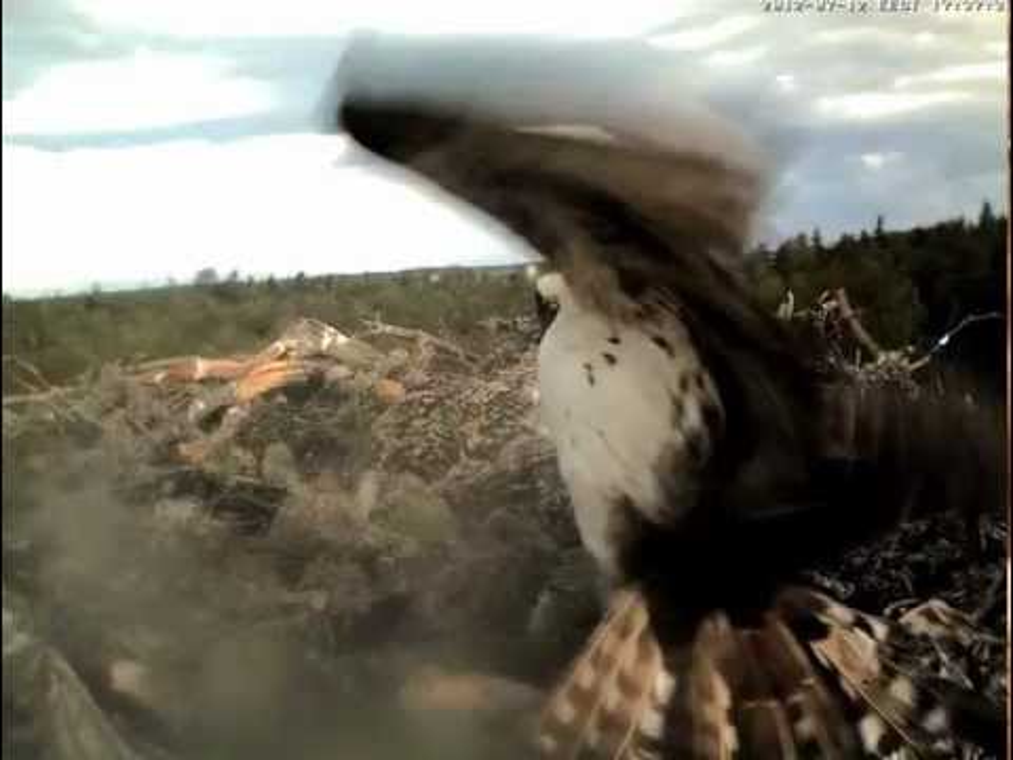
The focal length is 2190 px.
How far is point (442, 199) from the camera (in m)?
3.125
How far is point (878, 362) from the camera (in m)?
3.358
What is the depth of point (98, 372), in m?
3.038
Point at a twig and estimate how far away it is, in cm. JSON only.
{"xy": [414, 336], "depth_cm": 316.7}
